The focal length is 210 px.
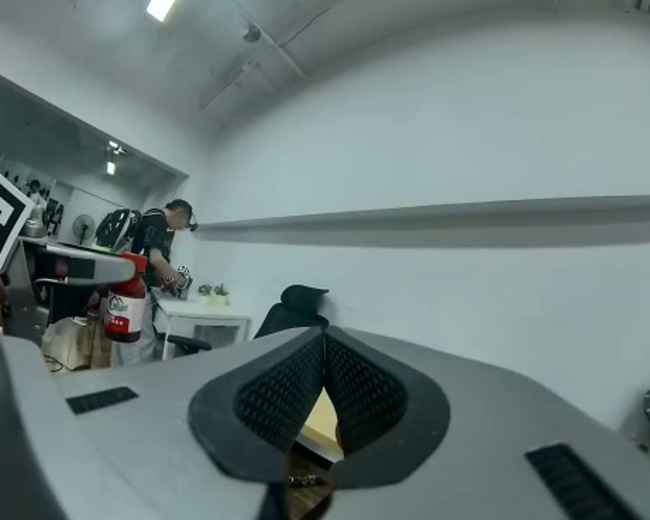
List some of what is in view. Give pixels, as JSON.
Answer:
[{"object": "small bottle", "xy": [123, 306]}, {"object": "yellow table", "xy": [317, 423]}]

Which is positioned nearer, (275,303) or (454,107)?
(454,107)

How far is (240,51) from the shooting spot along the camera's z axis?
155.3 cm

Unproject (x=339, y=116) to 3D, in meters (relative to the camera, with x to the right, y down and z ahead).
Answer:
(0.104, -1.020, 1.297)

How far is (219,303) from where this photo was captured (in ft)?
5.660

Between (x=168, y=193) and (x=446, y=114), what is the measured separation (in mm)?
3838

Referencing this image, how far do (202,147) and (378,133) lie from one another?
2736 millimetres

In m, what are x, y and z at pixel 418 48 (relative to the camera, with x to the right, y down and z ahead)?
(0.693, -1.493, 1.002)

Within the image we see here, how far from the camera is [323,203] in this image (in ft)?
3.951

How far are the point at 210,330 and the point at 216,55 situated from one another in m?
3.004

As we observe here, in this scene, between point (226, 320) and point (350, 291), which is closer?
point (350, 291)

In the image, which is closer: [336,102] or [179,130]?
[336,102]

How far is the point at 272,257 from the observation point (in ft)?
5.271

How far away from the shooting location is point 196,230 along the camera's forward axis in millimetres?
2618

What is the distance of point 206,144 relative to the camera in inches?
102.02

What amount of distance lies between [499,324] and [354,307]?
2.285ft

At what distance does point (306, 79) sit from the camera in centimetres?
169.3

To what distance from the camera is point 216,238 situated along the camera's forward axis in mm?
2220
